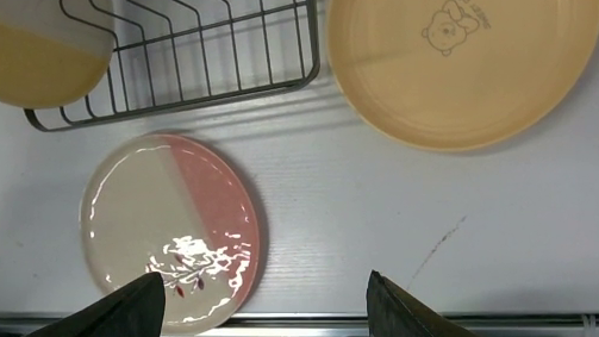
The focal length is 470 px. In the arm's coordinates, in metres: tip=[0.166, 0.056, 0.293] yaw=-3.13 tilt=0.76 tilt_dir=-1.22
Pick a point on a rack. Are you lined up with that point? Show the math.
Rack: at (216, 20)
Where the gripper would land, going straight down: (376, 197)
Offset right in the picture ≈ -0.152 m
Offset up in the picture ≈ 0.162 m
Picture right, in the arm's axes = (cos(yaw), sin(yaw)) = (cos(-3.13), sin(-3.13)) = (-1.000, -0.012)
Picture up, in the arm's axes = (-sin(yaw), cos(yaw)) = (0.012, -1.000)
Move = offset right × picture right + offset up × picture up = -0.152 × (-1.000, -0.012) + 0.162 × (0.012, -1.000) = (0.154, -0.160) m
New position = tip + move = (0.166, 0.056) + (0.154, -0.160) = (0.320, -0.104) m
Length of the move = √(0.154² + (-0.160)²) = 0.222 m
Lined up (within 0.02 m)? 0.222 ≥ 0.02, so no
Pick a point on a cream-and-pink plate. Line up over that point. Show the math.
Cream-and-pink plate: at (168, 211)
Where the gripper would land, going straight down: (376, 197)
Offset right in the picture ≈ -0.208 m
Offset up in the picture ≈ -0.021 m
Picture right, in the arm's axes = (cos(yaw), sin(yaw)) = (cos(-3.13), sin(-3.13)) = (-1.000, -0.012)
Picture up, in the arm's axes = (-sin(yaw), cos(yaw)) = (0.012, -1.000)
Move = offset right × picture right + offset up × picture up = -0.208 × (-1.000, -0.012) + (-0.021) × (0.012, -1.000) = (0.208, 0.023) m
New position = tip + move = (0.166, 0.056) + (0.208, 0.023) = (0.374, 0.079) m
Length of the move = √(0.208² + 0.023²) = 0.209 m
Lined up before moving (within 0.02 m)? 0.209 ≥ 0.02, so no
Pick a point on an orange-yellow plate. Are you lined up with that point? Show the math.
Orange-yellow plate: at (459, 42)
Where the gripper would land, going straight down: (376, 197)
Offset right in the picture ≈ 0.064 m
Offset up in the picture ≈ 0.129 m
Picture right, in the arm's axes = (cos(yaw), sin(yaw)) = (cos(-3.13), sin(-3.13)) = (-1.000, -0.012)
Picture up, in the arm's axes = (-sin(yaw), cos(yaw)) = (0.012, -1.000)
Move = offset right × picture right + offset up × picture up = 0.064 × (-1.000, -0.012) + 0.129 × (0.012, -1.000) = (-0.062, -0.130) m
New position = tip + move = (0.166, 0.056) + (-0.062, -0.130) = (0.104, -0.074) m
Length of the move = √((-0.062)² + (-0.130)²) = 0.144 m
Lined up (within 0.02 m)? 0.144 ≥ 0.02, so no
